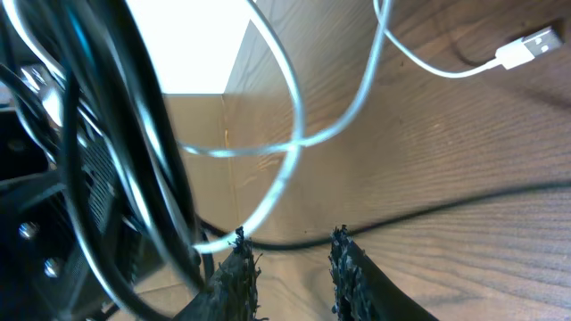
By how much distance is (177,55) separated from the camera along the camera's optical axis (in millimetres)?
763

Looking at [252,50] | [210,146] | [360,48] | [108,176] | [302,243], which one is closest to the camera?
[108,176]

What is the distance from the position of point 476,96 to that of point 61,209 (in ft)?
0.808

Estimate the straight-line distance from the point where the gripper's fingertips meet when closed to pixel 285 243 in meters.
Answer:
0.476

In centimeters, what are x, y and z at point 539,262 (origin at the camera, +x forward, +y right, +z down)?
(16.7, 14.9, 6.0)

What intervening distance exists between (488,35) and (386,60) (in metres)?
0.093

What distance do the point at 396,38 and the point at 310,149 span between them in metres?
0.205

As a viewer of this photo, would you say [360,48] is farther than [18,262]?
Yes

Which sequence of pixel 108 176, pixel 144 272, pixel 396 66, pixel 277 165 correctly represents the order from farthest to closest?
1. pixel 277 165
2. pixel 396 66
3. pixel 144 272
4. pixel 108 176

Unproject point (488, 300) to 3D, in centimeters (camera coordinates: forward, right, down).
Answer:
(19.6, 14.1, 9.7)

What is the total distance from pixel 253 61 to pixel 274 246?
41.1cm

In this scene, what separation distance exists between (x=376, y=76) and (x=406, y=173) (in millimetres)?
99

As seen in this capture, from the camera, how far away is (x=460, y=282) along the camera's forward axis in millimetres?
214

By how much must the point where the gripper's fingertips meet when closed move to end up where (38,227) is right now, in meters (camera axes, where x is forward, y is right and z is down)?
(0.032, -0.108, -0.004)

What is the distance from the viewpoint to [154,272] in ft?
0.515

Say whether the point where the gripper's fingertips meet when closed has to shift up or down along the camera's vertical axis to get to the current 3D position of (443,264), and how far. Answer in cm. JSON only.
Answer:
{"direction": "down", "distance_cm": 4.8}

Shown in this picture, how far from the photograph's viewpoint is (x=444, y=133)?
0.217 m

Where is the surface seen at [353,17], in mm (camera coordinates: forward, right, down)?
(307, 75, -151)

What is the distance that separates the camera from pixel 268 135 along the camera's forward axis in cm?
59.7

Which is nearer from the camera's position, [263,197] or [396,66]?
[396,66]

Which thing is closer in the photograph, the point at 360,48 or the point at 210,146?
the point at 360,48

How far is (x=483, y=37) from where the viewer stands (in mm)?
185

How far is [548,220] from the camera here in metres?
0.161

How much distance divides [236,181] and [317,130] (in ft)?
1.805

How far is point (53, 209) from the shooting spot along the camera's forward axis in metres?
0.128

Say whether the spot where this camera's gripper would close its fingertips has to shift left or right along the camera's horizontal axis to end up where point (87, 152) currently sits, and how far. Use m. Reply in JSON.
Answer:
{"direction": "left", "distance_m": 0.080}

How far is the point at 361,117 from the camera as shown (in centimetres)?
30.8
